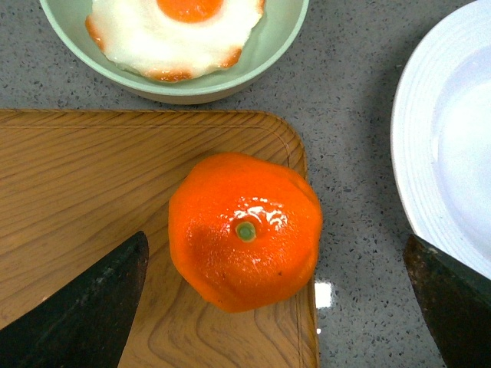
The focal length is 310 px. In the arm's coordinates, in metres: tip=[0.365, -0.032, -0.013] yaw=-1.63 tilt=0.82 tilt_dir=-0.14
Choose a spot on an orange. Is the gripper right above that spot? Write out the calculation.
Orange: at (246, 215)
Spot straight below the gripper: (265, 250)
Gap right in the picture ≈ -0.008 m
Gap up in the picture ≈ 0.015 m
Picture right, in the arm's axes = (cos(yaw), sin(yaw)) = (cos(-1.63), sin(-1.63)) = (-0.059, -0.998)
Picture up, in the arm's axes = (-sin(yaw), cos(yaw)) = (0.998, -0.059)
Move = gap right × picture right + gap up × picture up = -0.008 × (-0.059, -0.998) + 0.015 × (0.998, -0.059) = (0.015, 0.007) m
New position = tip + move = (0.365, -0.032) + (0.015, 0.007) = (0.380, -0.025) m
Length of the move = √(0.015² + 0.007²) = 0.017 m
Lined up (within 0.02 m)? 0.017 < 0.02, so yes
